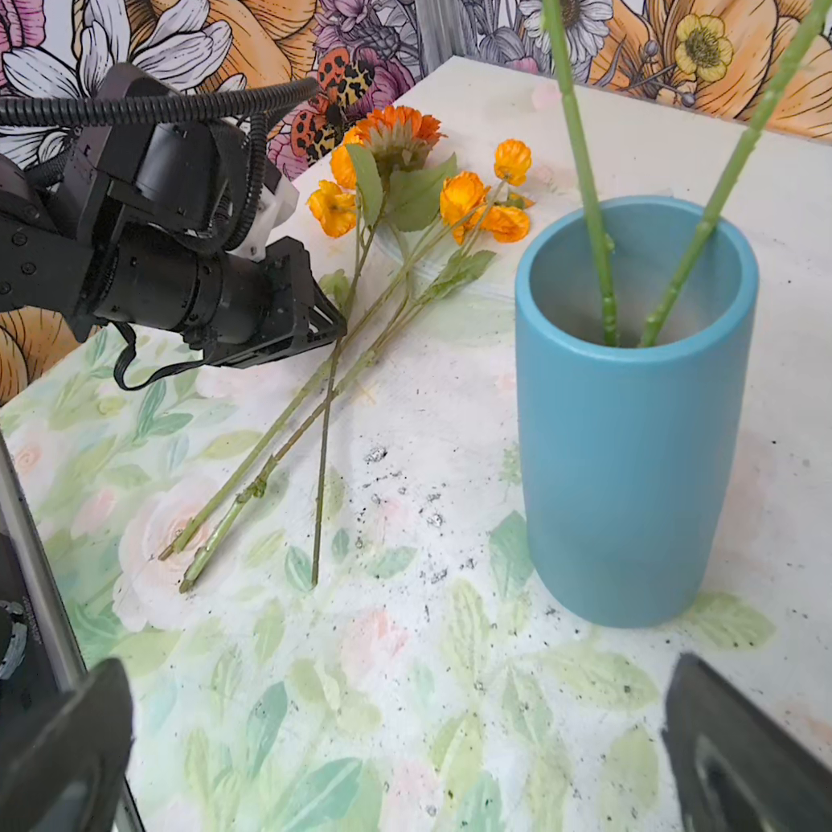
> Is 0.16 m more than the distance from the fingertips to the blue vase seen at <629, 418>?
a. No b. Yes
b
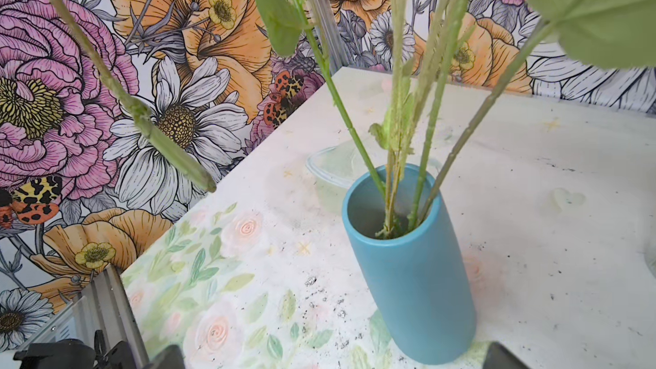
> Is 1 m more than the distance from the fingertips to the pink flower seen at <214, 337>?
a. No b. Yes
b
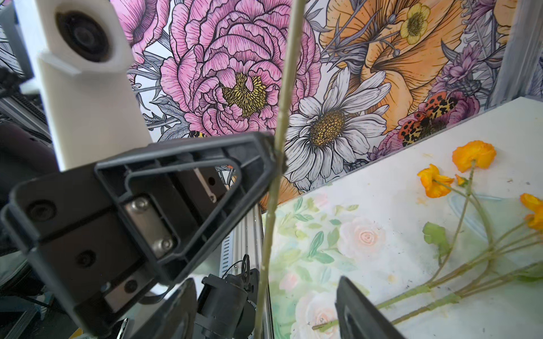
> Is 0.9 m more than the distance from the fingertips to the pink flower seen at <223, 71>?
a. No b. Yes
b
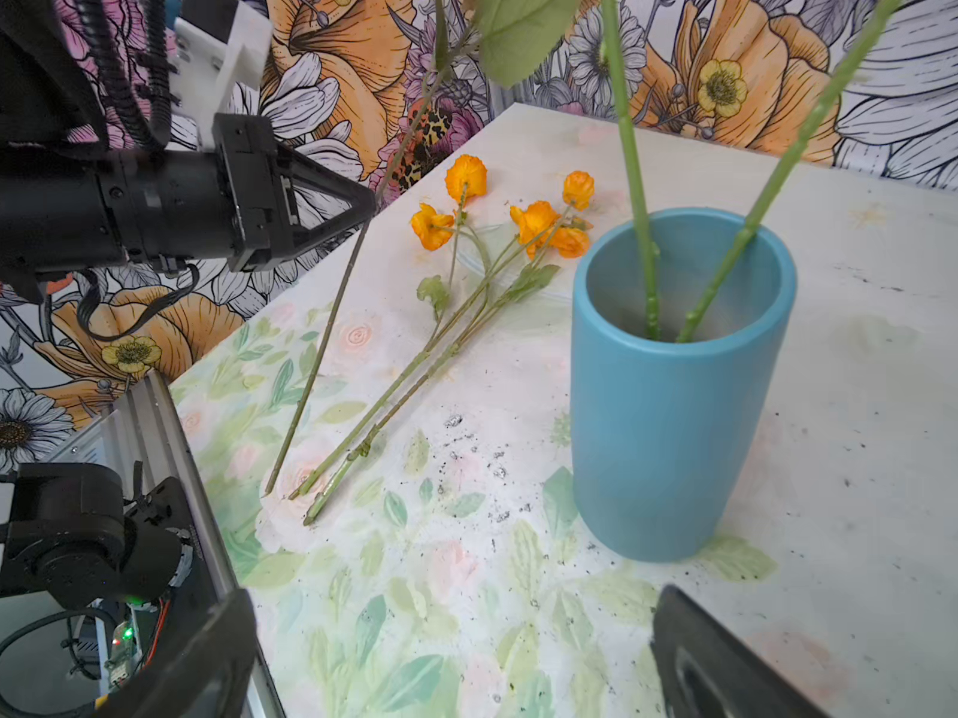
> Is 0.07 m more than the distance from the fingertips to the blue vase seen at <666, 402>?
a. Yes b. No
b
